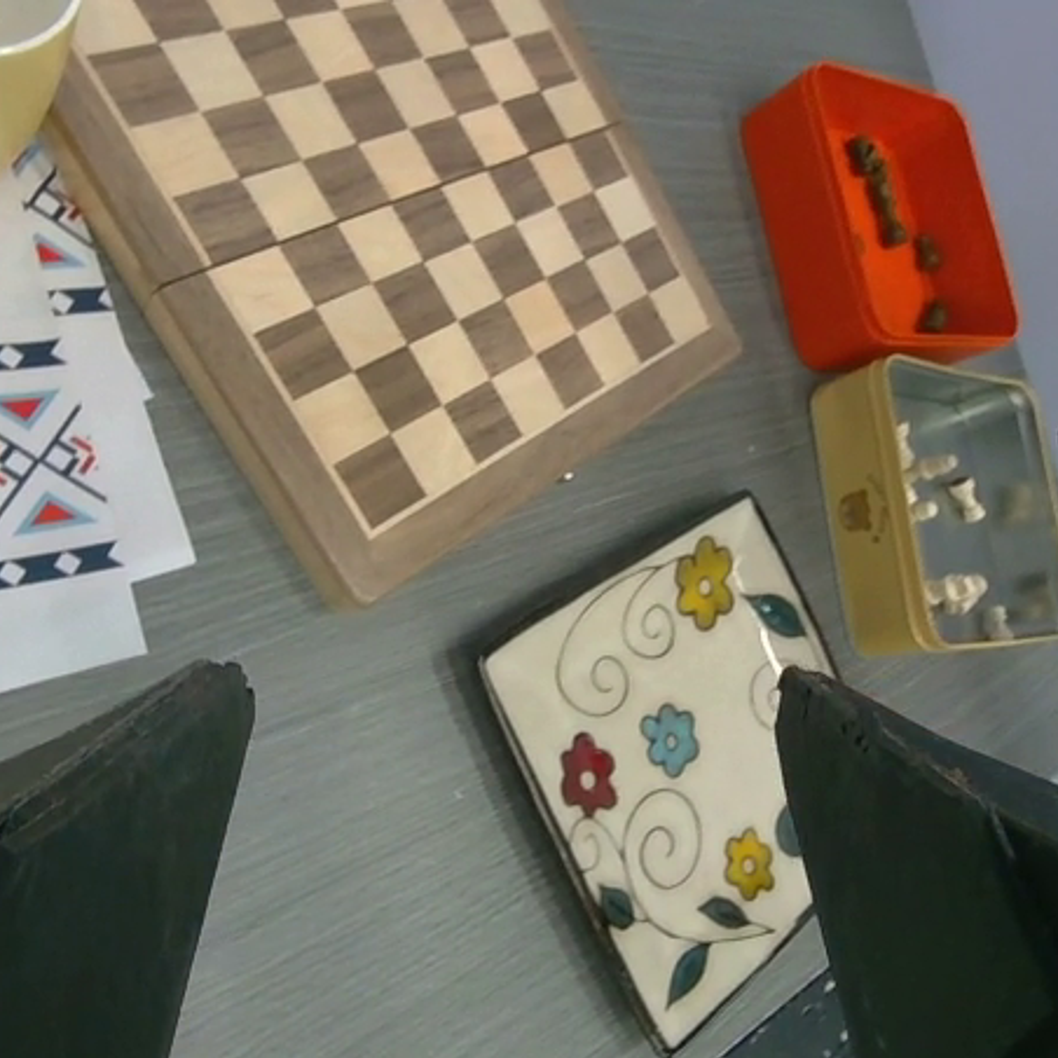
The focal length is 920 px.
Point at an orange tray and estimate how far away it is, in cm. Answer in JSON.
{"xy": [857, 293], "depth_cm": 55.3}
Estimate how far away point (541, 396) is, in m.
0.433
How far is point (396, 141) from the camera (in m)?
0.413
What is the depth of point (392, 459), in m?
0.382
